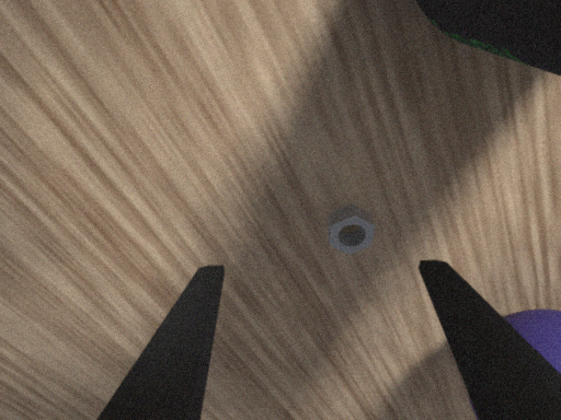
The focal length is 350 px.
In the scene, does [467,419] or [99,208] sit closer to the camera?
[99,208]

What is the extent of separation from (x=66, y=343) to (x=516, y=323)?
0.213 m

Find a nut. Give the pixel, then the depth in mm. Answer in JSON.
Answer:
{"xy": [353, 237], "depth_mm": 139}

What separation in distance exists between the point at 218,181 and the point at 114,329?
0.104 metres

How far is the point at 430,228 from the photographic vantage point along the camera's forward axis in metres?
0.140

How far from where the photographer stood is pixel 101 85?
0.111 metres

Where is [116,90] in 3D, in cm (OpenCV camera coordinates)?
(-5.2, -3.8, 11.2)

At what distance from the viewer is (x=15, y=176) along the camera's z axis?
12.9cm

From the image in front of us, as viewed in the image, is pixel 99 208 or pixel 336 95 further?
pixel 99 208

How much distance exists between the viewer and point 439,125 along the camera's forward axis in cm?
11.7

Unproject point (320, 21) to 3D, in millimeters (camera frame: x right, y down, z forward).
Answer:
(12, -54, 101)

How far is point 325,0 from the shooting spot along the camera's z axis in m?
0.098

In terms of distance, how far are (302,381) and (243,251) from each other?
0.098 meters

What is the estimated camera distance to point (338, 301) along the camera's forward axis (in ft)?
0.535

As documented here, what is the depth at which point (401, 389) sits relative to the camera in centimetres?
20.2

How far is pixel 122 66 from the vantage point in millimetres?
108

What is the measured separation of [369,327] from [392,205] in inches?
2.80
